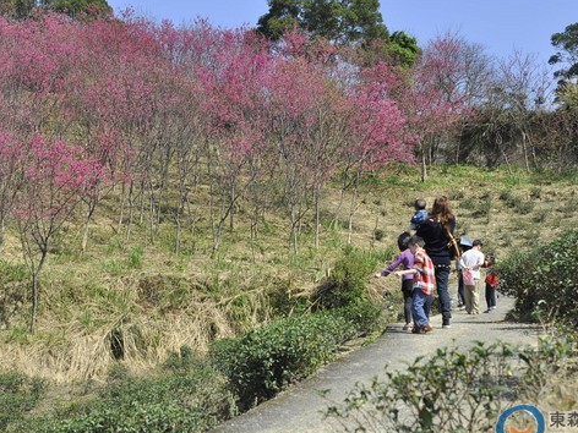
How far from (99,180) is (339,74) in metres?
11.9

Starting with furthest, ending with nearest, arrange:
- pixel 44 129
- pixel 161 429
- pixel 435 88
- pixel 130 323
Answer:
pixel 435 88
pixel 44 129
pixel 130 323
pixel 161 429

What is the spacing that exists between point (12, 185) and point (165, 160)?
7.35m

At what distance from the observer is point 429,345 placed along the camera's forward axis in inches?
370

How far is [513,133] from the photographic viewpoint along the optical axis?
3501 centimetres

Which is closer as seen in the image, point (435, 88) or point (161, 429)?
point (161, 429)

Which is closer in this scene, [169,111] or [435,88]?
[169,111]

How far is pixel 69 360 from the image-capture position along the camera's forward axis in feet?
47.0

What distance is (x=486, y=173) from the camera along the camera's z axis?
32.7 meters

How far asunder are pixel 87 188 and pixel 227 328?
5.11 m

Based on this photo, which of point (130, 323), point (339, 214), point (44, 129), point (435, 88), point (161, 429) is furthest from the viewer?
point (435, 88)

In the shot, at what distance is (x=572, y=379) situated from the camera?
496 centimetres

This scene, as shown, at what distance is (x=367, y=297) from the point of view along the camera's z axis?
1276 cm

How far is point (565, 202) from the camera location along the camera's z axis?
88.9ft

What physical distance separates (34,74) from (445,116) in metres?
16.9

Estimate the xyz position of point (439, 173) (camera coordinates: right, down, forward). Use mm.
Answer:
(5862, -1699, 32694)

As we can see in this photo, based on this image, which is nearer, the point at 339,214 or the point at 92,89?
the point at 92,89

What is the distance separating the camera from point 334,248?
2042cm

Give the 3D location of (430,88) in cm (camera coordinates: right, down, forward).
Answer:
(549, -497, 3247)

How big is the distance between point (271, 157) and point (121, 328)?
8330mm

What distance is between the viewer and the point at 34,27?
1086 inches

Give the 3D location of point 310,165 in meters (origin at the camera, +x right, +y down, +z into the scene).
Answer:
(0.54, -1.29, 21.12)

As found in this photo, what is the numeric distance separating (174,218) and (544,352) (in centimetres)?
1849
